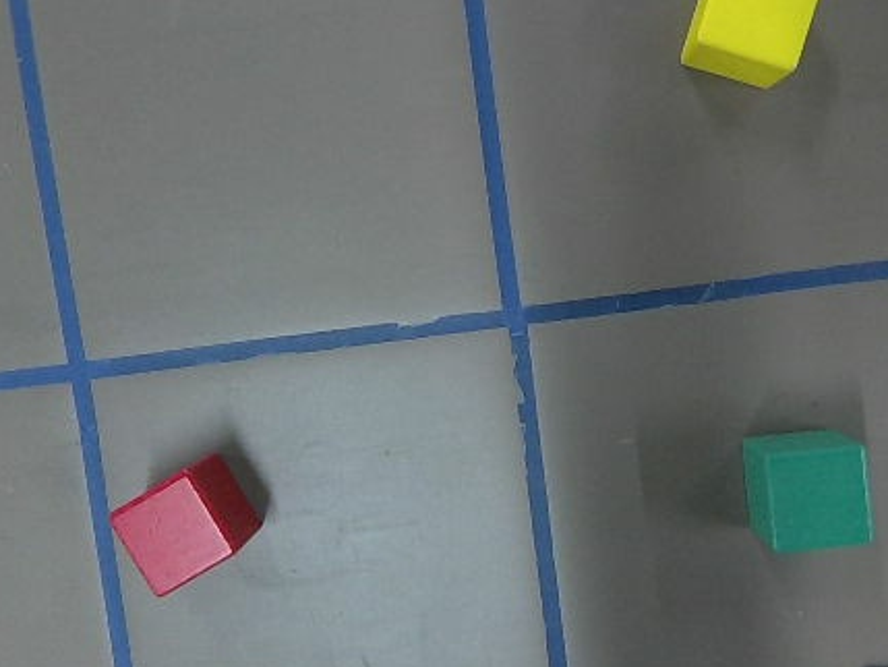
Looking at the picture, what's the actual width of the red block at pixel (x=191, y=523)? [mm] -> about 62mm
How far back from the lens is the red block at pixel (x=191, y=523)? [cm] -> about 47.2cm
